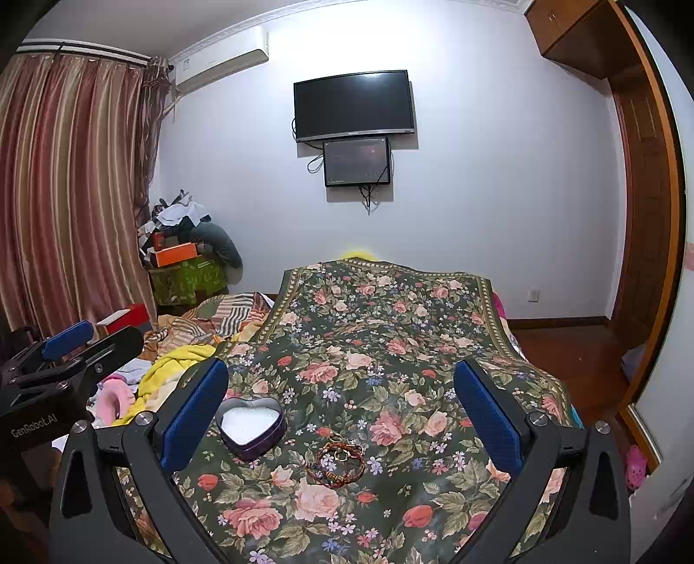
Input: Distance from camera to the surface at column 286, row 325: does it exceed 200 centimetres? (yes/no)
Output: no
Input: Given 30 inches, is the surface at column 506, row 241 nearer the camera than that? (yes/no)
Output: no
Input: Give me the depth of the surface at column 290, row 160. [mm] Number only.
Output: 1616
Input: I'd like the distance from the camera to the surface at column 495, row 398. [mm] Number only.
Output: 79
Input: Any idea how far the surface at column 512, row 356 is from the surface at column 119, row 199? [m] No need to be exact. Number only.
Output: 2.35
